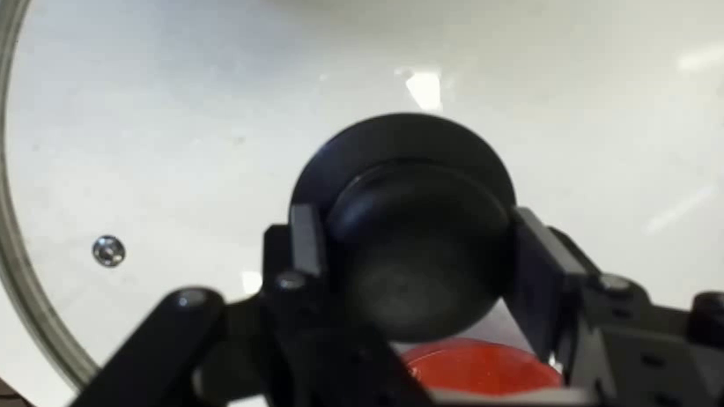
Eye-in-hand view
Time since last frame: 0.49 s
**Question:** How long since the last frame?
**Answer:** 0.49 s

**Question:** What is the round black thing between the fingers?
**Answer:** It is the knob of a lid.

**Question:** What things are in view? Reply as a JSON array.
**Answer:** ["glass lid", "black knob", "gripper fingers", "red object", "white surface"]

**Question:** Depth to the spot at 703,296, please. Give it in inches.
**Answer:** I'd estimate 5.2 in.

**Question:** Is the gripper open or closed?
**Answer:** Closed around something

